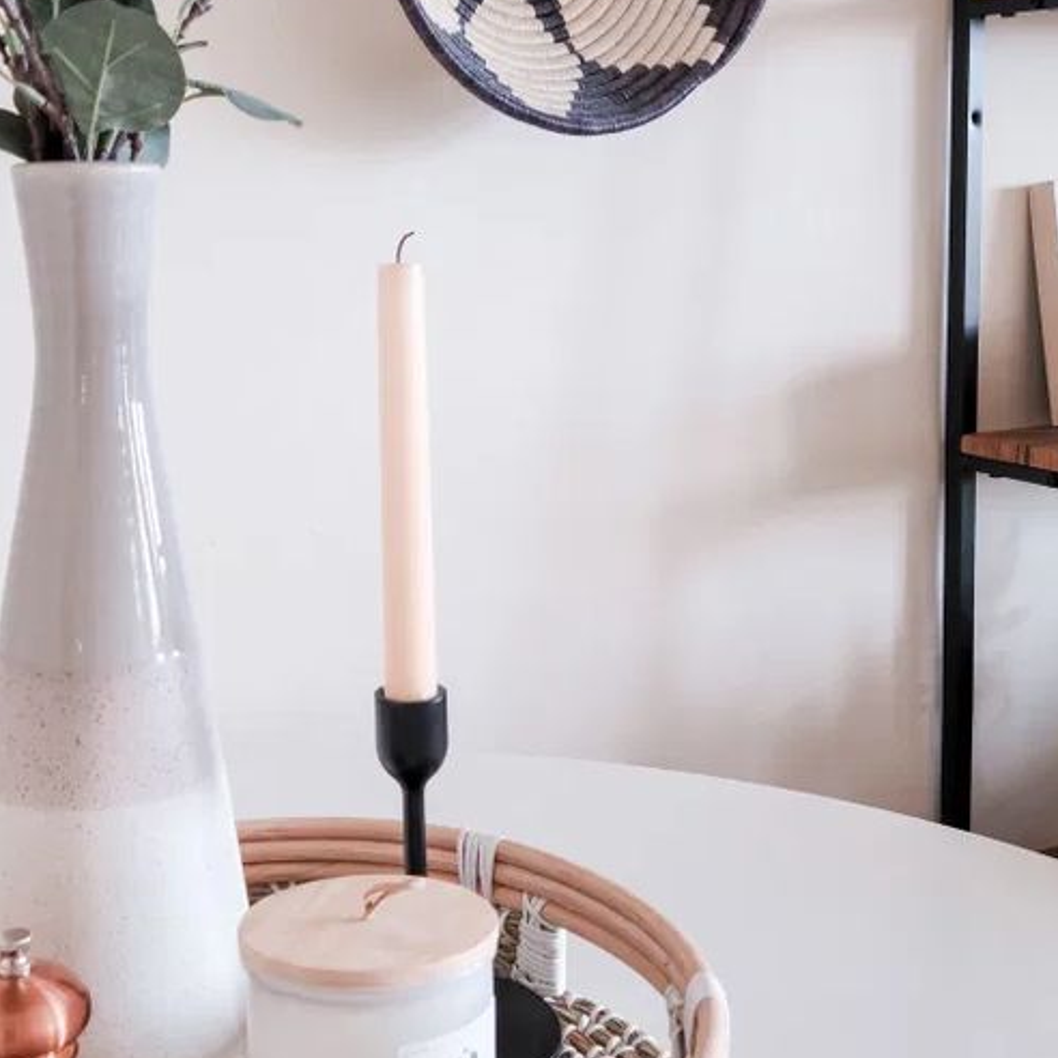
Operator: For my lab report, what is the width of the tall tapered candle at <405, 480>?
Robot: 1.9 cm
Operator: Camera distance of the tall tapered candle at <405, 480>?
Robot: 105.1 cm
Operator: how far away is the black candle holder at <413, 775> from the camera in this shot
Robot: 107.2 cm
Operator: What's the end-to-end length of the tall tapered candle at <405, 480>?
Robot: 18.4 cm
